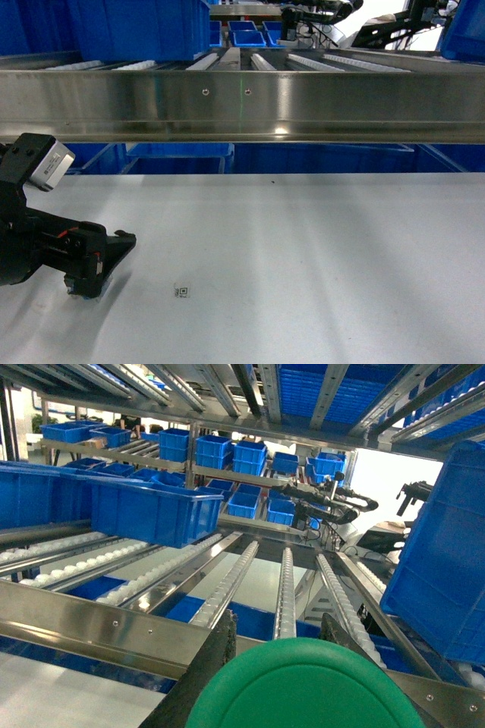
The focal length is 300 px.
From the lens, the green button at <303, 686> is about 6.1 cm away.
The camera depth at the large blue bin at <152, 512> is 90.0 cm.
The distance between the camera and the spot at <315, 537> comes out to 157.2 cm.
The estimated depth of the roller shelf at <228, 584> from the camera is 71.1 cm.
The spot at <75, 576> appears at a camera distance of 61.9 cm.
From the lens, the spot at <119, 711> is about 47.7 cm away.
